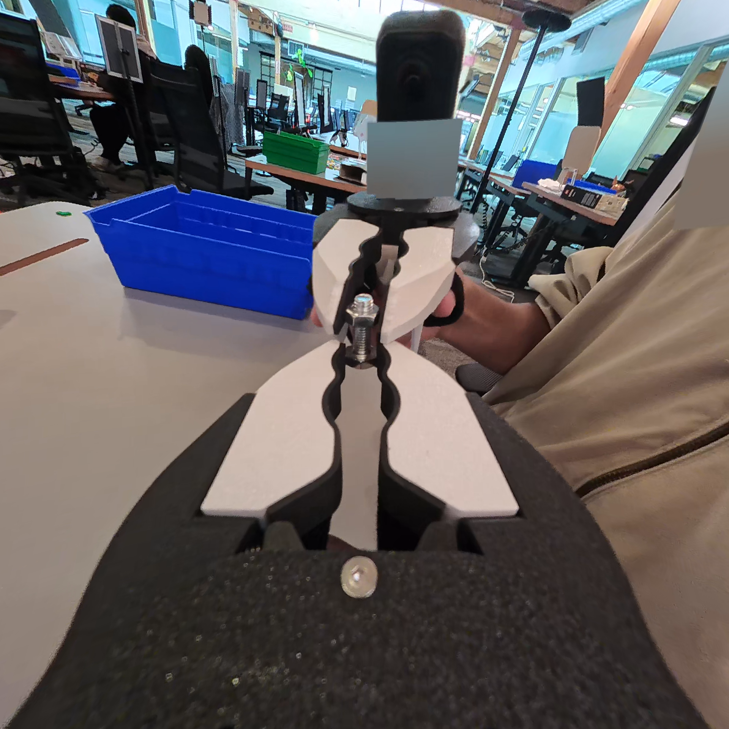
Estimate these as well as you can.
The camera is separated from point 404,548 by 24.2 cm.
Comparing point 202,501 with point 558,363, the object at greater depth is point 558,363.
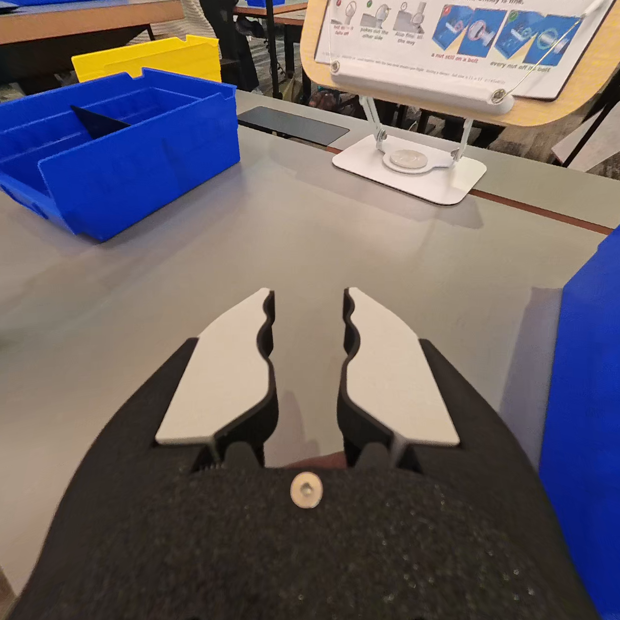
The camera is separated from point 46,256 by 31.2 cm.
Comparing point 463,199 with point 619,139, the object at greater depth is point 619,139.
